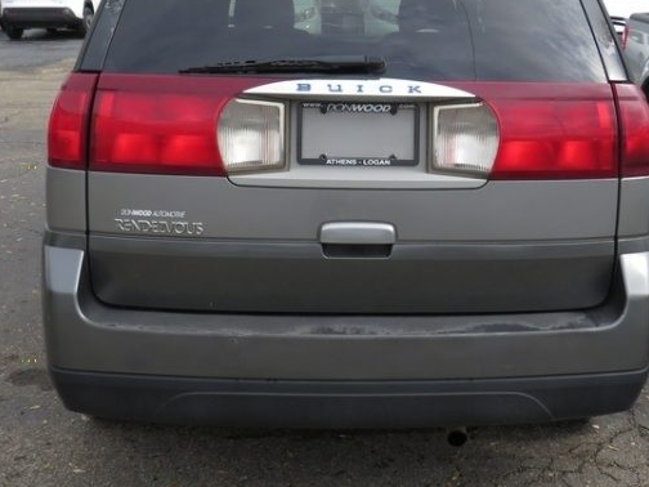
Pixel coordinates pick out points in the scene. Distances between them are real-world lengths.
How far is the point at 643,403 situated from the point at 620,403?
3.53ft

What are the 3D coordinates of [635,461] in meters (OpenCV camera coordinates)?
(1.11, 0.78, 3.26)

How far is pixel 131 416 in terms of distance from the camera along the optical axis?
8.78 ft

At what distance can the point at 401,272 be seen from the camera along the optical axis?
2.54 metres

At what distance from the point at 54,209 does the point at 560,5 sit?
5.29 ft

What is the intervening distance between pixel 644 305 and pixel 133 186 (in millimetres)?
1482

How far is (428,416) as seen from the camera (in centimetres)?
260

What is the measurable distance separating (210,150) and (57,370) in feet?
2.55

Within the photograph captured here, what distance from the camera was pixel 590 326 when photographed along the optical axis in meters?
2.56

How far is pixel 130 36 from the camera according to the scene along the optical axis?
8.64ft

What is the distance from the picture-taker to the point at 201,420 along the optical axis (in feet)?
8.70

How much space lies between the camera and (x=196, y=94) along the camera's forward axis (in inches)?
99.1

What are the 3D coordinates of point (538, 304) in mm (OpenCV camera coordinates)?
(617, 175, 2608)

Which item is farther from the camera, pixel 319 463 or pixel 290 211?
pixel 319 463

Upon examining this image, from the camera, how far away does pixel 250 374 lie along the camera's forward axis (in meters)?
2.57

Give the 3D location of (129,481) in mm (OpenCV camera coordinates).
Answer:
(-661, 806, 3227)

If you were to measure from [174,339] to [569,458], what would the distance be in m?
1.59

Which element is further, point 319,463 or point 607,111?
point 319,463

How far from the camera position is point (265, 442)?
11.3ft

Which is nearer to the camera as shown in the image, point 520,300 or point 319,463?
point 520,300

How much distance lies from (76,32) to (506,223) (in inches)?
874
